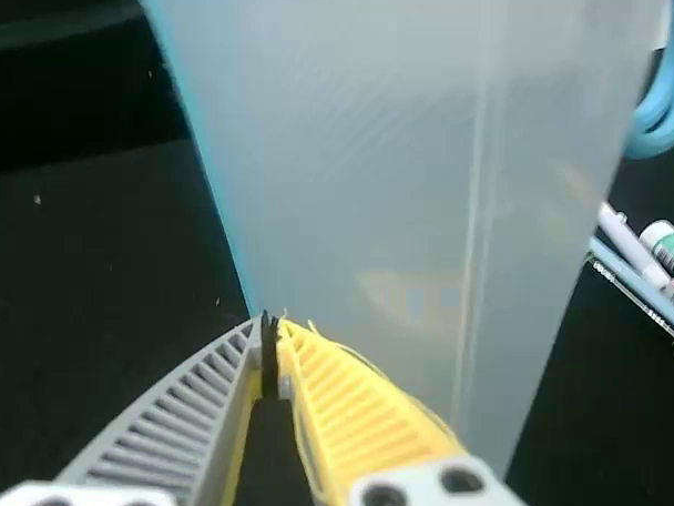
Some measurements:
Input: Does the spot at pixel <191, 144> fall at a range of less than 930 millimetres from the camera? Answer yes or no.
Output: yes
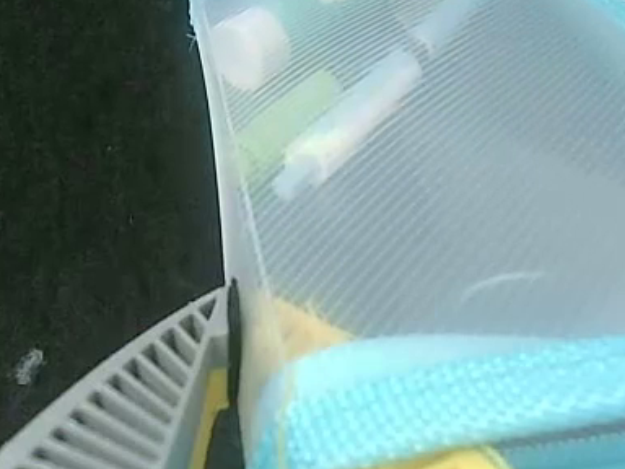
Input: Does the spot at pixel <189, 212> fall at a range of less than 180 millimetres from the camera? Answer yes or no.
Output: no
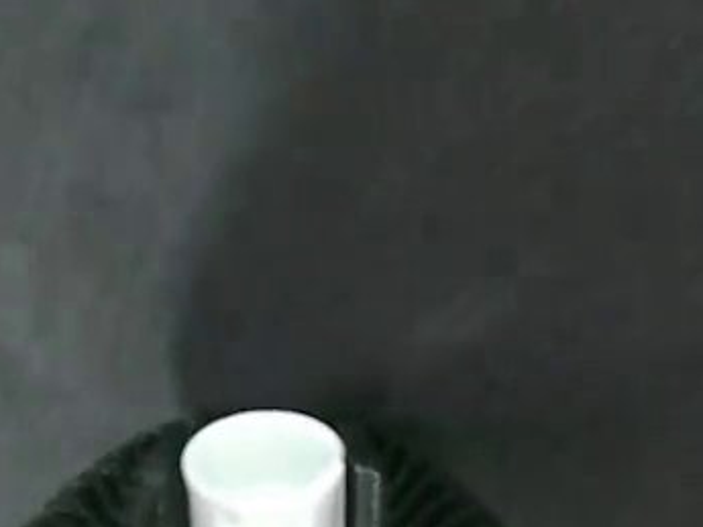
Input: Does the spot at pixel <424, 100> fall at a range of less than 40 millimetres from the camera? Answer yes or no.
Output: no
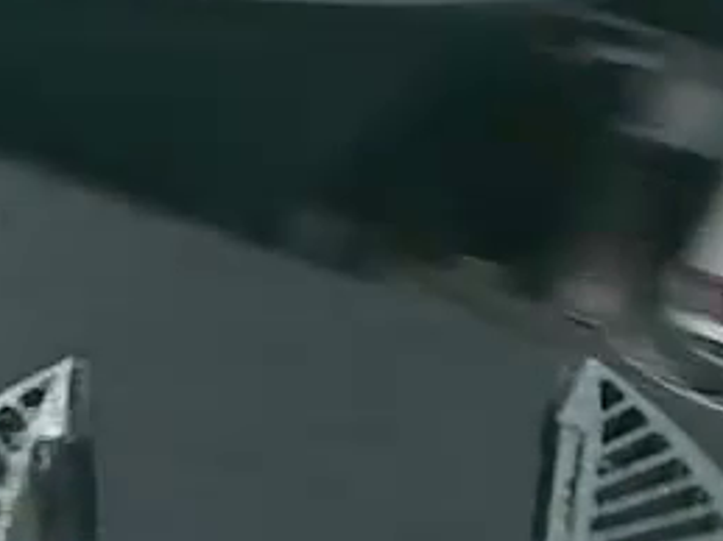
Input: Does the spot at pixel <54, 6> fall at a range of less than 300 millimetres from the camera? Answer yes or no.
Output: no
